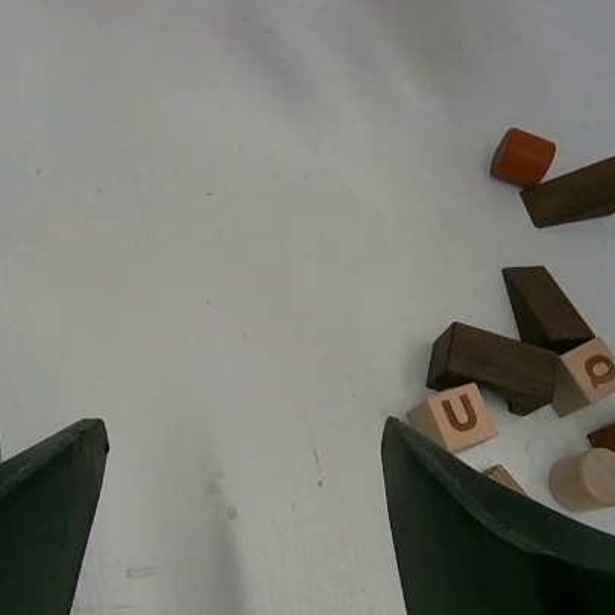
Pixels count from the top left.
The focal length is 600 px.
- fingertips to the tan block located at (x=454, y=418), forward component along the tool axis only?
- 9.0 centimeters or so.
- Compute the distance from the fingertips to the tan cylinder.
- About 22.7 centimeters from the tan cylinder.
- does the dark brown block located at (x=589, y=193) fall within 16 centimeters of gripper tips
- No
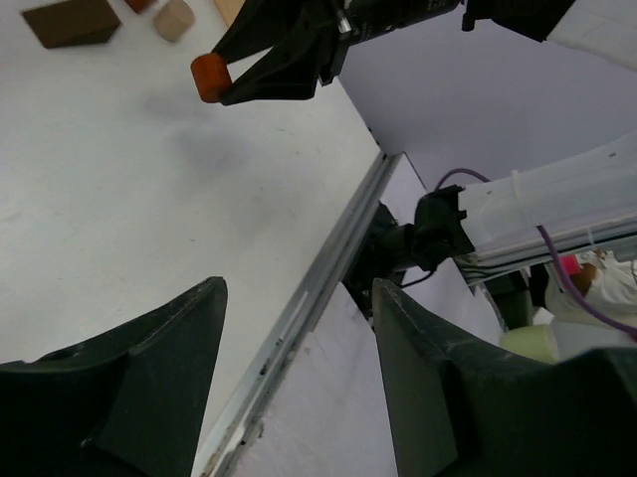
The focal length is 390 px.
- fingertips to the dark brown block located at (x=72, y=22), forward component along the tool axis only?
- 24.5 centimeters or so.
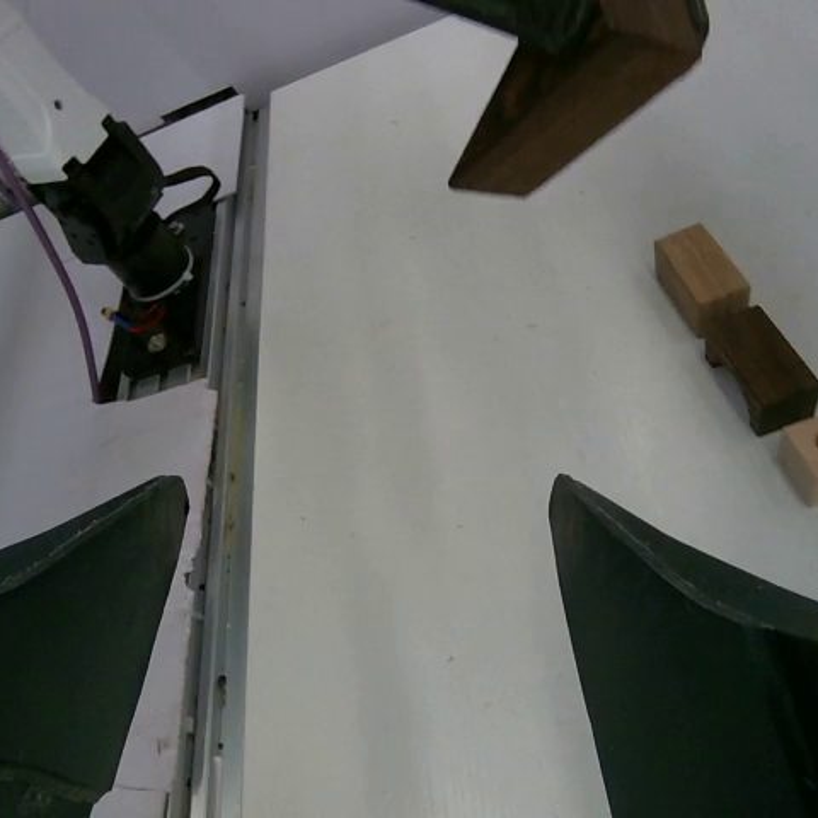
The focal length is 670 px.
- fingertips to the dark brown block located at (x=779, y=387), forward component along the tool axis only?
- 13.7 centimeters or so.
